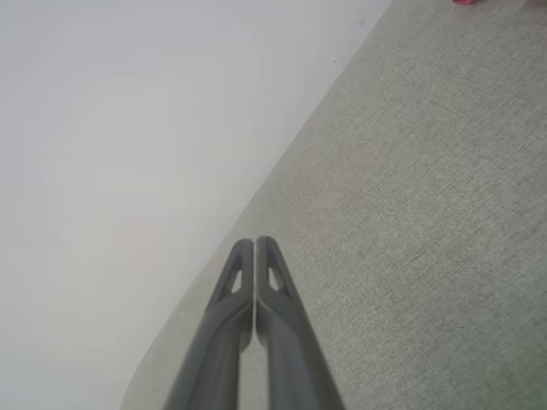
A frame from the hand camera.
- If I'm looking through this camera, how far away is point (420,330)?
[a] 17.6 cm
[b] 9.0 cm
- a
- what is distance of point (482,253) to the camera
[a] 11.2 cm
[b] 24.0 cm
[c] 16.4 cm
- c
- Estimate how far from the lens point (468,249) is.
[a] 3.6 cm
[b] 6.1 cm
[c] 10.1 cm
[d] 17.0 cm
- d
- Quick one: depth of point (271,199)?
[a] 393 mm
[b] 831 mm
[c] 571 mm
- a
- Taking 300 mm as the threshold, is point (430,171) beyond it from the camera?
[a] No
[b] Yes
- a
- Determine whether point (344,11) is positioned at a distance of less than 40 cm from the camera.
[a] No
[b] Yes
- a
